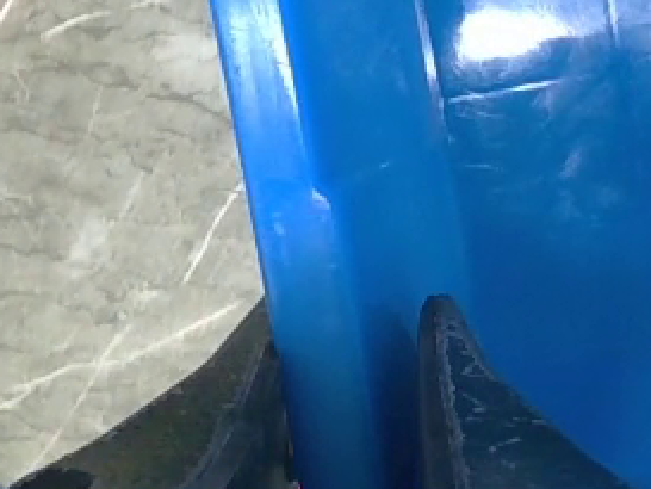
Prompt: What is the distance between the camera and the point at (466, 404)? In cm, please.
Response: 9.7cm

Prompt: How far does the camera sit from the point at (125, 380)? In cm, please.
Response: 24.9cm

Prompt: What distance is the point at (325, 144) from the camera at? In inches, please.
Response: 4.8in

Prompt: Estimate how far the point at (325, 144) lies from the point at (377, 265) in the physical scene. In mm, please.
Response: 23mm

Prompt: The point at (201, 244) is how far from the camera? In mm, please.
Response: 238mm

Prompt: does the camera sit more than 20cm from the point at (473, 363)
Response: no

